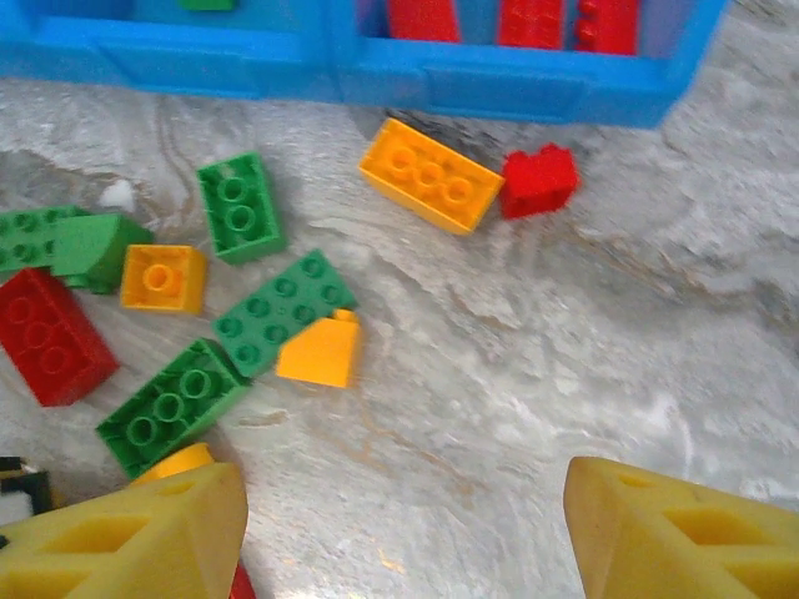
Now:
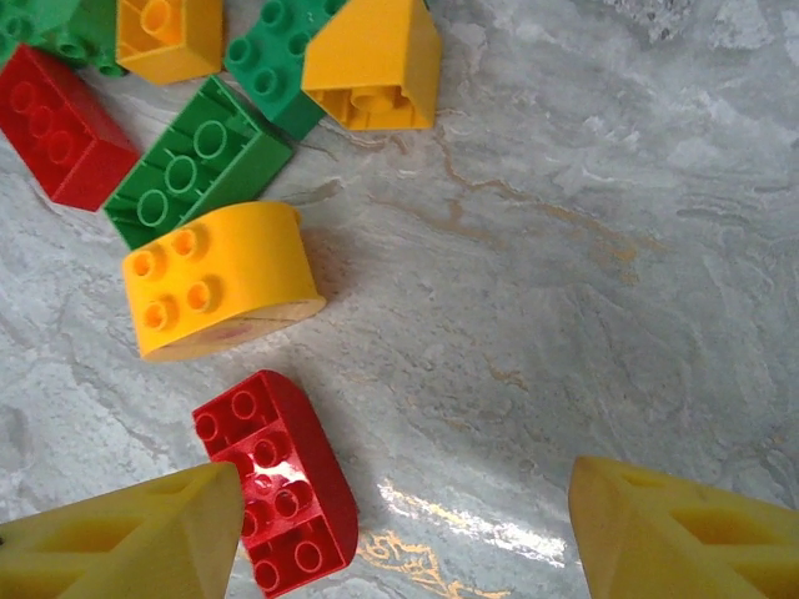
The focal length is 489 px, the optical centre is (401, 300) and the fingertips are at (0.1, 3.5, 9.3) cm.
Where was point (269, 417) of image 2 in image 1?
out of view
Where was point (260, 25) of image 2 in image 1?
[243, 309]
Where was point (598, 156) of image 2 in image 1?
[455, 426]
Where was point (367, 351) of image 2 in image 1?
[296, 540]
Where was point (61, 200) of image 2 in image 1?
[49, 405]
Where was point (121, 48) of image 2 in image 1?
[126, 295]
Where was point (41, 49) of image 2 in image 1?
[42, 270]
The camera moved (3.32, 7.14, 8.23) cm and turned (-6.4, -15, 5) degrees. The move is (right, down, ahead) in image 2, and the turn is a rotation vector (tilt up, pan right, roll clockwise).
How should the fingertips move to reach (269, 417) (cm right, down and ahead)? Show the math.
In image 1: out of view, so can't triangulate
Depth ≈ 15.2 cm
Right of the camera = (x − centre x) × depth ÷ focal length = (269 − 401) × 15.2 ÷ 489 = -4.1 cm
Down from the camera = (y − centre y) × depth ÷ focal length = (417 − 300) × 15.2 ÷ 489 = 3.6 cm
From the fingertips = (right, down, depth) − fingertips = (-4.1, 3.6, 15.2) − (0.1, 3.5, 9.3) = (-4.2, 0.1, 5.9) cm
If I closed now, would that point be between the fingertips? no
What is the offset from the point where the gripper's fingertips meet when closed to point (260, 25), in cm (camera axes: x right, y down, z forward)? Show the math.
In image 1: (243, 309)
Lens distortion: small
With the camera's turn undone = (243, 309) rotated by (6.4, 15, -5) degrees = (375, 263)
Disparity in y = 263 − 25 = 238 px
Pixels from centre = 263 − 300 = -37 px
Depth = (focal length × move down − pixels from centre × move ahead) ÷ disparity = (489 × 7.14 − (-37) × 8.23) ÷ 238 = (3491.46 − (-304.51)) ÷ 238 = 3795.97 ÷ 238 = 15.9 cm
Right of the camera = (x − centre x) × depth ÷ focal length = (260 − 401) × 15.9 ÷ 489 = -4.6 cm
Down from the camera = (y − centre y) × depth ÷ focal length = (25 − 300) × 15.9 ÷ 489 = -8.9 cm
From the fingertips = (right, down, depth) − fingertips = (-4.6, -8.9, 15.9) − (0.1, 3.5, 9.3) = (-4.7, -12.4, 6.6) cm
If I closed now, would that point be between the fingertips? no
